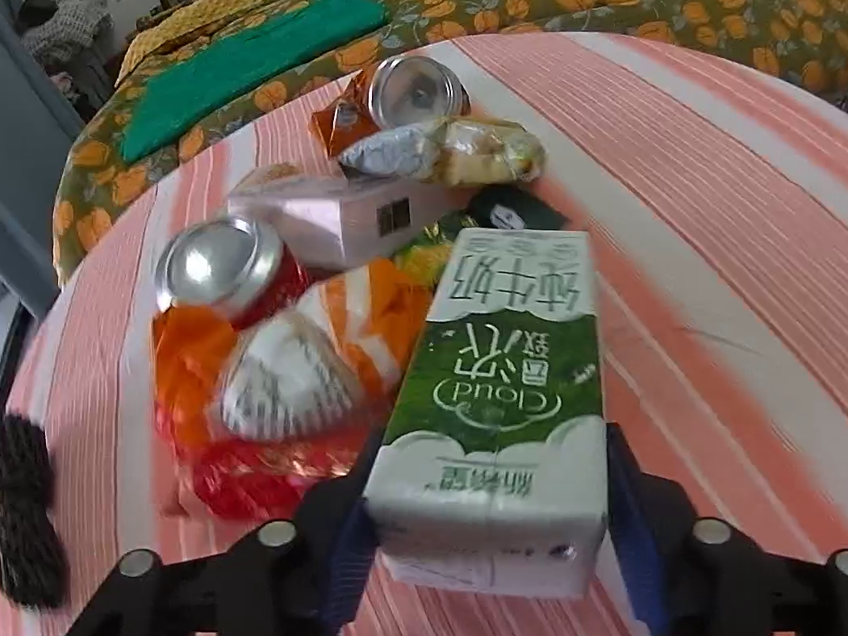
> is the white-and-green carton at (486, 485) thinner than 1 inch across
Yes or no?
No.
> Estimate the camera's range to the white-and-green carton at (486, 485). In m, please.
Approx. 0.092 metres.
